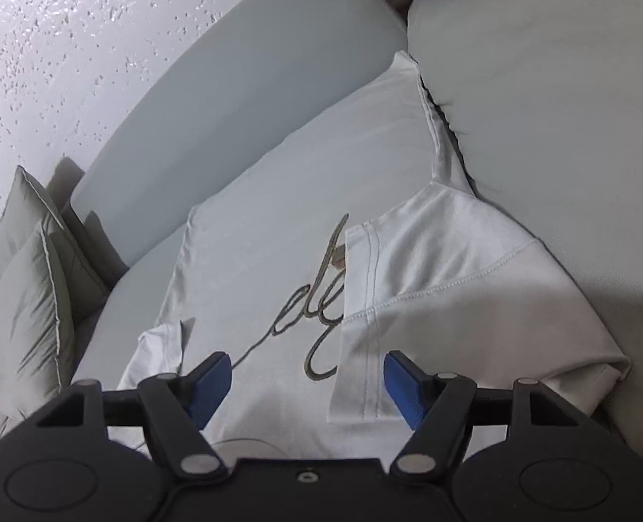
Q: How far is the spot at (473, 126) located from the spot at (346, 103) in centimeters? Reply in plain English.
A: Roughly 26.4 cm in a straight line.
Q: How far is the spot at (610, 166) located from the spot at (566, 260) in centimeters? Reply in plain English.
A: Roughly 5.4 cm in a straight line.
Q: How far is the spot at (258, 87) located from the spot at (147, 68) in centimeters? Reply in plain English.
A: Roughly 32.2 cm in a straight line.
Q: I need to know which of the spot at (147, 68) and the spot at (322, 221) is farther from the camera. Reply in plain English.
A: The spot at (147, 68) is deeper.
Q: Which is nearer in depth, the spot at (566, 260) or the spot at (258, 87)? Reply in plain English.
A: That would be the spot at (566, 260).
